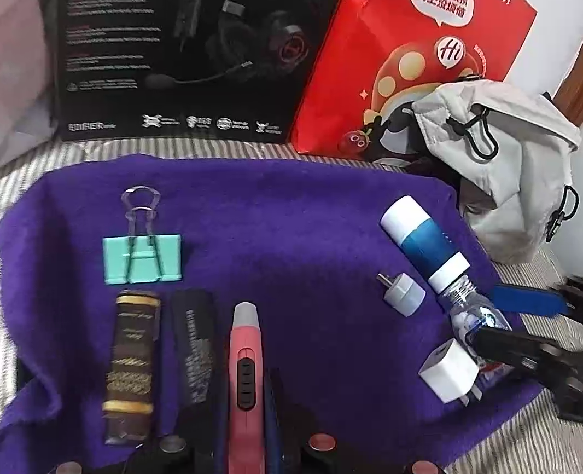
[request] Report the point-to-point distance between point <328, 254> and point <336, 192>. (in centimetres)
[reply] It's about 5.2 cm.
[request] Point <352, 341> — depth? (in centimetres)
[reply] Roughly 19.3 cm from the viewpoint.
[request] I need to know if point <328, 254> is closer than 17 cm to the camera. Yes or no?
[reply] No.
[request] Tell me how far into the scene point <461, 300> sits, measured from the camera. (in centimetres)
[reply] 21.9 cm from the camera.
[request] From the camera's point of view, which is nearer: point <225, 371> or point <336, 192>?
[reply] Point <225, 371> is in front.
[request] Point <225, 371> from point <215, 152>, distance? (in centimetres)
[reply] That's roughly 21.5 cm.
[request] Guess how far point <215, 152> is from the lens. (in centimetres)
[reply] Roughly 28.0 cm.
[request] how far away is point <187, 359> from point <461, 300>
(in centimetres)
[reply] Approximately 18.9 cm.
